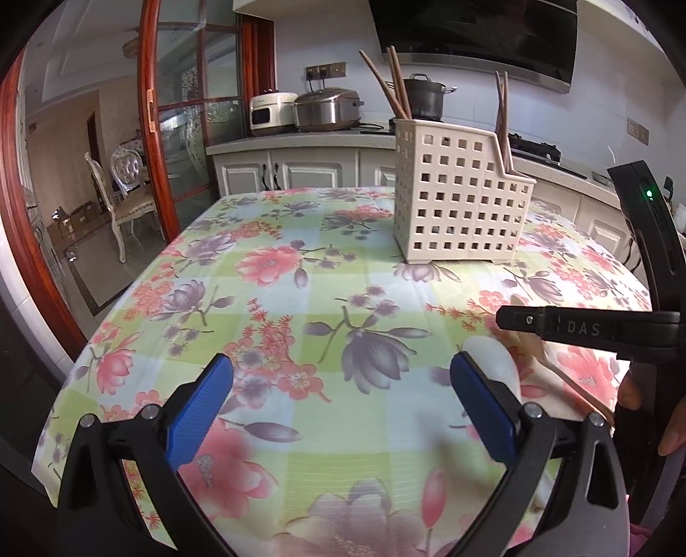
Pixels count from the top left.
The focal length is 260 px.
sensor-to-spot at (x=564, y=210) distance	57 centimetres
the spot at (x=476, y=414) depth (from camera)	8 centimetres
3D distance between the spot at (x=373, y=479) and the spot at (x=564, y=210)	87 centimetres
the spot at (x=373, y=479) or the spot at (x=219, y=269) in front	The spot at (x=373, y=479)
